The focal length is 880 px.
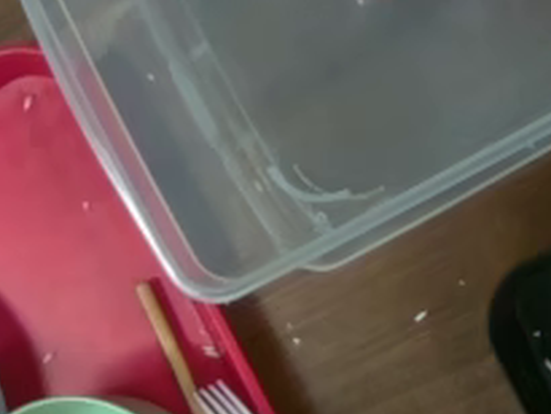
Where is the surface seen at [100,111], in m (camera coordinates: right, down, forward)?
(-0.060, -0.034, 0.311)

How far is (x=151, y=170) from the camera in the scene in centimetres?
31.7

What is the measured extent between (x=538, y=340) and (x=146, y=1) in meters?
0.23

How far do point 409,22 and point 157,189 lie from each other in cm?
14.0

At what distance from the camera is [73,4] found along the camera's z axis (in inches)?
12.75

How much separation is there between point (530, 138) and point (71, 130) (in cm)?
21.9

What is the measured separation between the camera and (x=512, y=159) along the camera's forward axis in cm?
33.1

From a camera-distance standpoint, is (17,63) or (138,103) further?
(17,63)

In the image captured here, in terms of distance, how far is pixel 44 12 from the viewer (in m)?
0.31

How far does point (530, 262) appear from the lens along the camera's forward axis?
365mm

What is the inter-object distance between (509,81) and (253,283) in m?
0.15

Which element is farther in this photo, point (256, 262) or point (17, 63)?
point (17, 63)

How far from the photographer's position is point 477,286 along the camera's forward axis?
0.37m

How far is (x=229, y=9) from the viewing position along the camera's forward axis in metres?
0.40

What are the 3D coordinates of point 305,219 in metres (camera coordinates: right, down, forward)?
(0.014, 0.005, 0.391)

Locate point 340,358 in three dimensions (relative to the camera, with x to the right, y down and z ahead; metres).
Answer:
(0.030, 0.067, 0.393)

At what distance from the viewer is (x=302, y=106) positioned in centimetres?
39.1

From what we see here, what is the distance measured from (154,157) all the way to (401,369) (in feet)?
0.48

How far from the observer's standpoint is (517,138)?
32.2cm

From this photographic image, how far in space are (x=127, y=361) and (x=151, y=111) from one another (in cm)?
12.8
